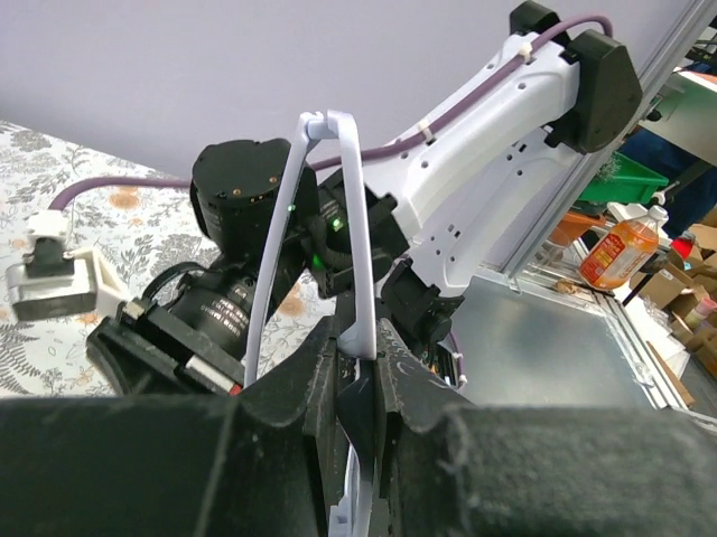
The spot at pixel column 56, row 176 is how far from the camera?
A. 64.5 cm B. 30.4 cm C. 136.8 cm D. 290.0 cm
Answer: A
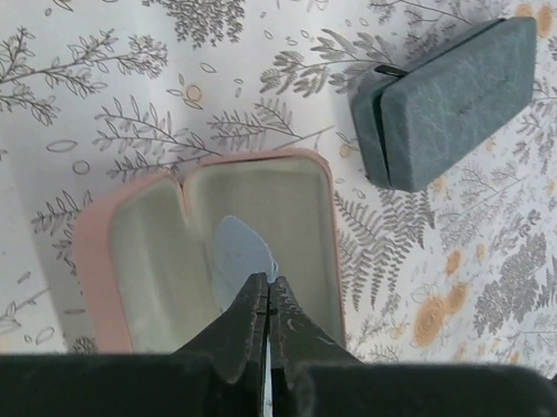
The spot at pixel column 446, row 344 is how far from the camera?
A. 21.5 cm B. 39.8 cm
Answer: B
